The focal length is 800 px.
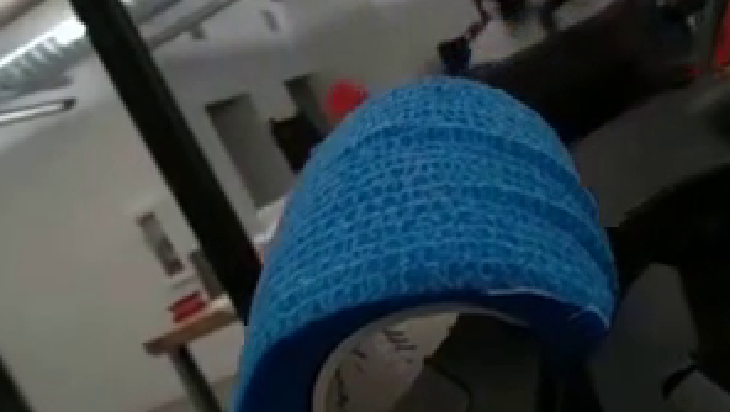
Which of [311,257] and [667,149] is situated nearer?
[311,257]

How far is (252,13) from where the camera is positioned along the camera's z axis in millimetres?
5568

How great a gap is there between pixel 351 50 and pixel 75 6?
195.41 inches

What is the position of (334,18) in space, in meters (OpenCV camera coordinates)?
(-0.203, -1.317, 5.609)

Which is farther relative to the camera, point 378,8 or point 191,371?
point 378,8

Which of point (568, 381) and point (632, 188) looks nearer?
point (568, 381)

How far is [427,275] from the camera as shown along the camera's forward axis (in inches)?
3.33

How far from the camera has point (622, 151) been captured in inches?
8.57

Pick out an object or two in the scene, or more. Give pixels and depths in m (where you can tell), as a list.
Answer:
- cardboard core (390, 378)
- roll (425, 243): 0.088 m

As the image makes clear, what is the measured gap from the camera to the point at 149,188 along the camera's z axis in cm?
537.2

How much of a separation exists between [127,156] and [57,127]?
1.556ft

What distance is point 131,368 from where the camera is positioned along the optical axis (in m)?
5.468

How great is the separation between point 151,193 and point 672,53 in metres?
5.328

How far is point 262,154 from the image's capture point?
5565 millimetres

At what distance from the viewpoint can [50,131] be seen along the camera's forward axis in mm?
5381

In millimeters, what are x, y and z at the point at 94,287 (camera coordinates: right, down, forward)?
(-1715, 515, 5432)

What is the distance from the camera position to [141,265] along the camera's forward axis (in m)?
5.409

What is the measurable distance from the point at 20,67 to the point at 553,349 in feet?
16.678
